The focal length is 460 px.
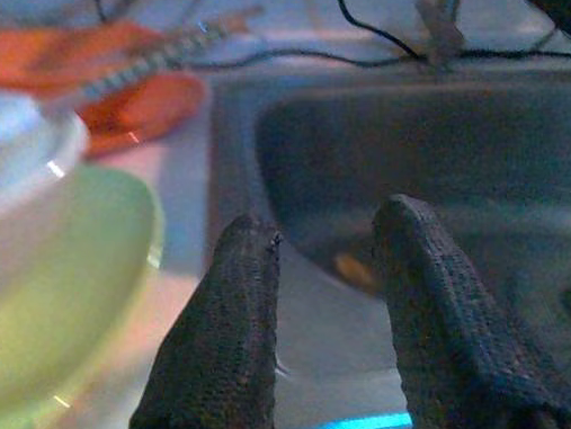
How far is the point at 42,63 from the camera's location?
0.39 meters

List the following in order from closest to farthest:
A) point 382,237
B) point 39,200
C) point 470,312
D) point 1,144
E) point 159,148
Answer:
point 470,312 < point 382,237 < point 39,200 < point 1,144 < point 159,148

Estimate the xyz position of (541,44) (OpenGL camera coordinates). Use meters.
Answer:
(0.325, 0.216, -0.563)

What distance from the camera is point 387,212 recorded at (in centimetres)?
9.5

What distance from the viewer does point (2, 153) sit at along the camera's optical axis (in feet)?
0.54

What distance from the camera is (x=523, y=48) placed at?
56.3cm

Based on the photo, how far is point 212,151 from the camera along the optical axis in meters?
0.33

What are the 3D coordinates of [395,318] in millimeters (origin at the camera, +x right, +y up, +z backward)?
(21, -20, -86)

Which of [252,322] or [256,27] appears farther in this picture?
[256,27]

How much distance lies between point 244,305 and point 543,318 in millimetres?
487

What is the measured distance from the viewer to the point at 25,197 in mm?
125

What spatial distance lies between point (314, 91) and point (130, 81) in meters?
0.30

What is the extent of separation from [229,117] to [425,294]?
337mm

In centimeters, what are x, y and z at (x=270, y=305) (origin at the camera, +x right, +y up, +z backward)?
(-0.2, -1.5, -7.3)

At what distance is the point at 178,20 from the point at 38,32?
14.7 centimetres

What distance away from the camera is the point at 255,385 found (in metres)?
0.06

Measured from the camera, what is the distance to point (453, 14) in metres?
0.48

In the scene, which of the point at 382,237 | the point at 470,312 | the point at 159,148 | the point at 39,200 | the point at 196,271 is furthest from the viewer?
the point at 159,148

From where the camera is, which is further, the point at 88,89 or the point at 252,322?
the point at 88,89

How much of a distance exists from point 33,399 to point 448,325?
0.14m

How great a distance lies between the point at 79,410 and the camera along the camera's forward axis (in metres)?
0.15

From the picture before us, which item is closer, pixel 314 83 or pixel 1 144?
pixel 1 144
